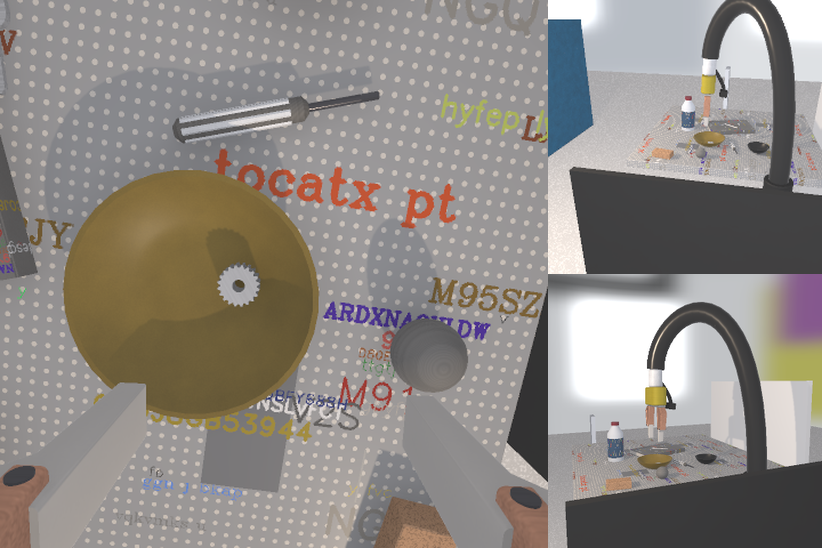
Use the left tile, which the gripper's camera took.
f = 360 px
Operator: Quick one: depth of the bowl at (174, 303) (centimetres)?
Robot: 21.3 cm.
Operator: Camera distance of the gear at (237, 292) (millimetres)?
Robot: 200 mm.
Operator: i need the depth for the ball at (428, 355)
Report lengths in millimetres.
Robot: 182 mm.
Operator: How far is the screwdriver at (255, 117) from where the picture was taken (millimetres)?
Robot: 188 mm.
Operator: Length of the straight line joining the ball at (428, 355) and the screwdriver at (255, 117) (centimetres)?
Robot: 15.0 cm.
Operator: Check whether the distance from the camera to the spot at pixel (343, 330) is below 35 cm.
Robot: Yes.
